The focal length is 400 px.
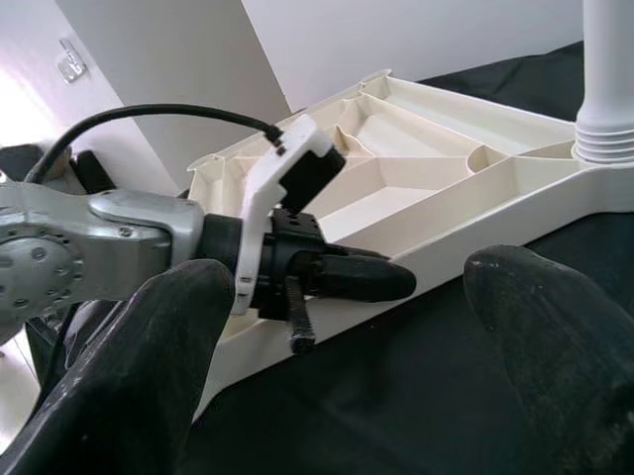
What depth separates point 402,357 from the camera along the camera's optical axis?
0.775 feet

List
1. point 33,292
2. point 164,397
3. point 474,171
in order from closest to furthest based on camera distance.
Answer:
point 164,397, point 33,292, point 474,171

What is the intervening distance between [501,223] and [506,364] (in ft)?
0.516

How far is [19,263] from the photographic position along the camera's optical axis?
0.183m

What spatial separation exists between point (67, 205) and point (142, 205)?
3.5 cm

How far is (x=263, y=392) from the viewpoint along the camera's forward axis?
0.846ft

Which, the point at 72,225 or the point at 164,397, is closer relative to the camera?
the point at 164,397

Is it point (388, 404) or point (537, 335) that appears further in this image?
point (388, 404)

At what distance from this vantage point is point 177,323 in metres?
0.070

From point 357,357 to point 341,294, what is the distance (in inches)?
1.88

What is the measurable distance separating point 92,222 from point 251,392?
144 mm

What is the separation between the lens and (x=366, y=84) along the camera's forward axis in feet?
1.866

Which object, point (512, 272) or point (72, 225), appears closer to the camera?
point (512, 272)

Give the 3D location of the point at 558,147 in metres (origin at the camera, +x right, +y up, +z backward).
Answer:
(0.150, 0.052, -0.250)

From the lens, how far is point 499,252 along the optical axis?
0.089 meters

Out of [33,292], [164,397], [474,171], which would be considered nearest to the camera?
[164,397]

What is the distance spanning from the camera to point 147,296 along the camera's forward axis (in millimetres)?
73

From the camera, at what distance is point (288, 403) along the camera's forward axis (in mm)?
244

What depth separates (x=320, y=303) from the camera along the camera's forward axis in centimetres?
24.7

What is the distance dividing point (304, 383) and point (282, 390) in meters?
0.015

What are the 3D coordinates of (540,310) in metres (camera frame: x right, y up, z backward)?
(0.039, -0.014, -0.070)

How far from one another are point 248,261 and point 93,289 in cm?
8.1

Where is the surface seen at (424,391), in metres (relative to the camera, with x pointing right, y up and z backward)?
(0.058, -0.087, -0.216)
